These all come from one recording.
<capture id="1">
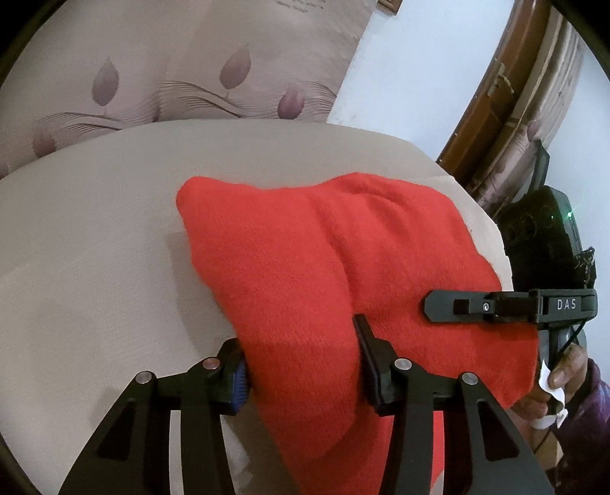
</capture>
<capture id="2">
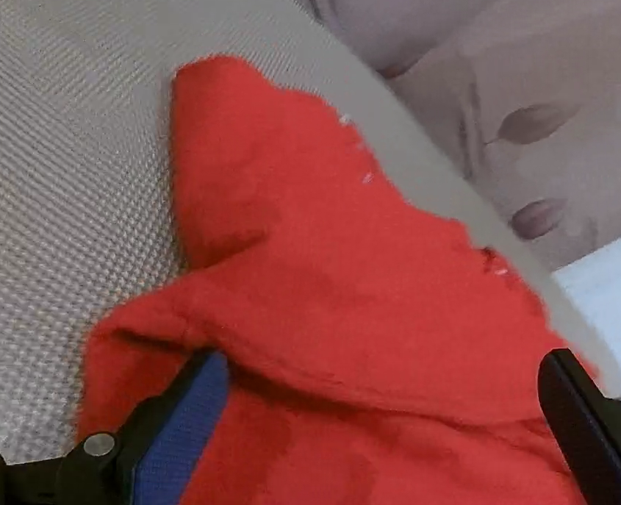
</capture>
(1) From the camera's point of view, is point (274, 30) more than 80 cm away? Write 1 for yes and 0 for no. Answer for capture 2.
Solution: 0
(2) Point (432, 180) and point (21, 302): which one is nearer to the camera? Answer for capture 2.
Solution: point (21, 302)
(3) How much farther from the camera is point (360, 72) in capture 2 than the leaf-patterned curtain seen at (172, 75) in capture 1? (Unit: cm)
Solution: 21.0 cm
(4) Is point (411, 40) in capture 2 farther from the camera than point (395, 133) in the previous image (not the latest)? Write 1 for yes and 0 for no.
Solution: 0
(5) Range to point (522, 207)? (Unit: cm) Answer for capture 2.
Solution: about 51.7 cm
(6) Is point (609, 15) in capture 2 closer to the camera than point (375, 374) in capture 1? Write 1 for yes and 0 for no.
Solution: 0
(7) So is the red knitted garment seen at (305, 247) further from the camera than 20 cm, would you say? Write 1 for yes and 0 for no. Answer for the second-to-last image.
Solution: 0
